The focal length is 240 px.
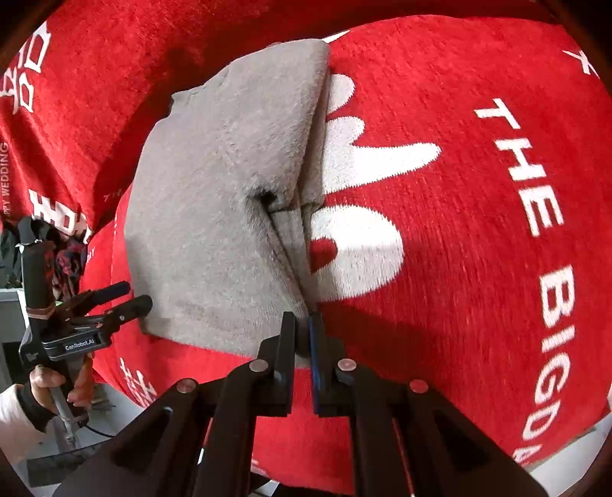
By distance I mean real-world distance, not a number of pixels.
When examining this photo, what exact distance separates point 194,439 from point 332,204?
0.488 feet

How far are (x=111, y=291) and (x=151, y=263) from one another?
3.82 inches

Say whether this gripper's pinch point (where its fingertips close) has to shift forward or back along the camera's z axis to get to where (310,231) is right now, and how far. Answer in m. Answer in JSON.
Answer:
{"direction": "forward", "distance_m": 0.030}

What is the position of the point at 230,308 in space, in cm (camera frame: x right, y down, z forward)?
(-5.3, 3.7, 16.6)

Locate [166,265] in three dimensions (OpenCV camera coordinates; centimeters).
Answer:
(-13.3, 0.7, 20.5)

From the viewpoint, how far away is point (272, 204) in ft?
0.494

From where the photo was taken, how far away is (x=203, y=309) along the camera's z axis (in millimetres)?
179

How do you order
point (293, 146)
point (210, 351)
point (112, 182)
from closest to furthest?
point (293, 146), point (210, 351), point (112, 182)

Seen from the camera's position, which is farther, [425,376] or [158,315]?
[158,315]

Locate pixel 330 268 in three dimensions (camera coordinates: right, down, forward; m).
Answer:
(0.018, 0.006, 0.150)

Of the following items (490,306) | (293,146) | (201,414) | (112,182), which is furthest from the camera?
(112,182)

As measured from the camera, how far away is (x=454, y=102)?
11.9 cm

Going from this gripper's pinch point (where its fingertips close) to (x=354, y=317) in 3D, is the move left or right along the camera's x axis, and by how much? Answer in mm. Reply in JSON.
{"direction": "right", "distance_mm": 31}

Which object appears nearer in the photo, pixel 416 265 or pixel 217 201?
pixel 416 265

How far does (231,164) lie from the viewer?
0.166 m

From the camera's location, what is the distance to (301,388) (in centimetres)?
15.0

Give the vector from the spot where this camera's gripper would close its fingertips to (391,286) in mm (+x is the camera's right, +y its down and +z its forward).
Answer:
(52, -20, 3)

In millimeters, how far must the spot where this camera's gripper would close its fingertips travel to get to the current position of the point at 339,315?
27

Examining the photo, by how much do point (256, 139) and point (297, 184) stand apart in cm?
4.8

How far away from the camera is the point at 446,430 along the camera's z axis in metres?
0.048

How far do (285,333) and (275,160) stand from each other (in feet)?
0.351

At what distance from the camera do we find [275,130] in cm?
14.8

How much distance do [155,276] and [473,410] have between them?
301 millimetres

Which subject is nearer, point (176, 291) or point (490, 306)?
point (490, 306)

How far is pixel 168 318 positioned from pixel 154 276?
5.0 centimetres

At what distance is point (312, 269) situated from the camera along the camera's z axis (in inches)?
6.13

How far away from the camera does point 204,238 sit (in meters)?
0.178
